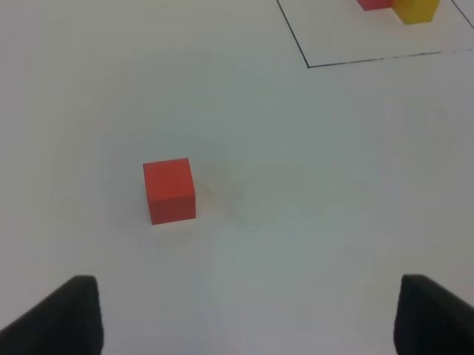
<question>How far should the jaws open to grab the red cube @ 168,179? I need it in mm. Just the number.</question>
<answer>38</answer>
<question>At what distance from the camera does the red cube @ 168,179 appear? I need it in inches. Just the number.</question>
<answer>14.6</answer>
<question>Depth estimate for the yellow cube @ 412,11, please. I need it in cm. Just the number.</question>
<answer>60.0</answer>
